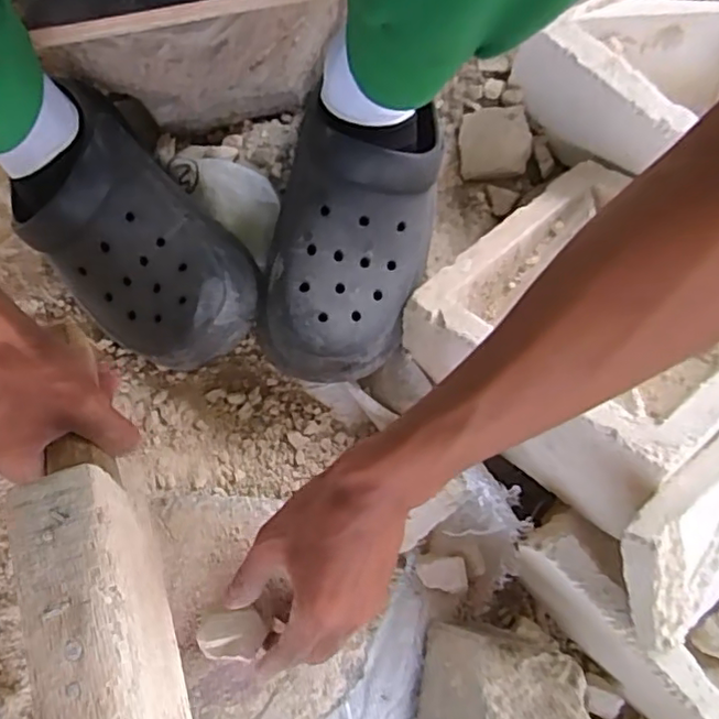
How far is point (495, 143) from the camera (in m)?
0.518
